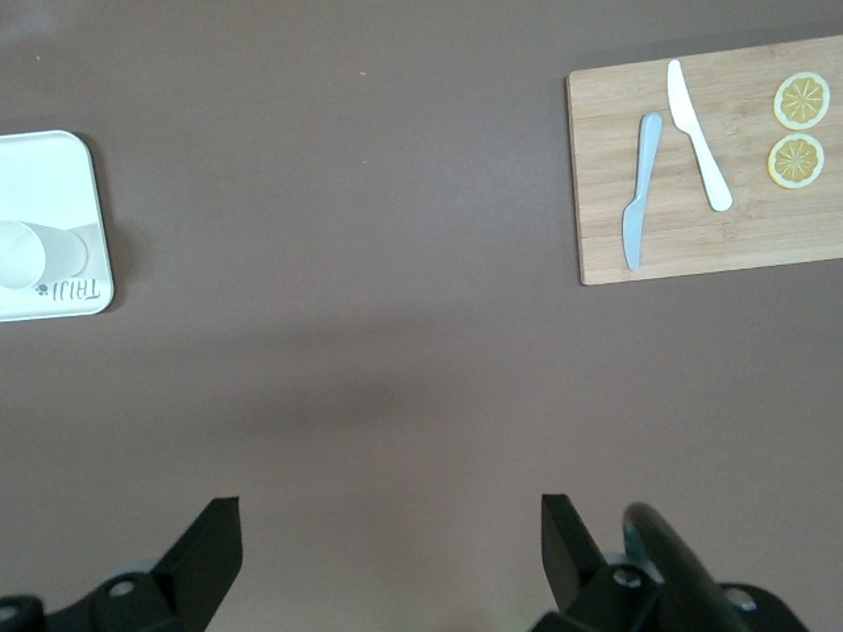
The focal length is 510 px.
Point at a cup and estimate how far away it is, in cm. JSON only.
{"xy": [40, 253], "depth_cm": 55.2}
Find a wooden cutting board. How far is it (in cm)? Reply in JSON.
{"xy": [773, 224], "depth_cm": 57.8}
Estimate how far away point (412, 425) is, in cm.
64.4
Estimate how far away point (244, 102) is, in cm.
59.3
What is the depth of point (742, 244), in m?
0.58
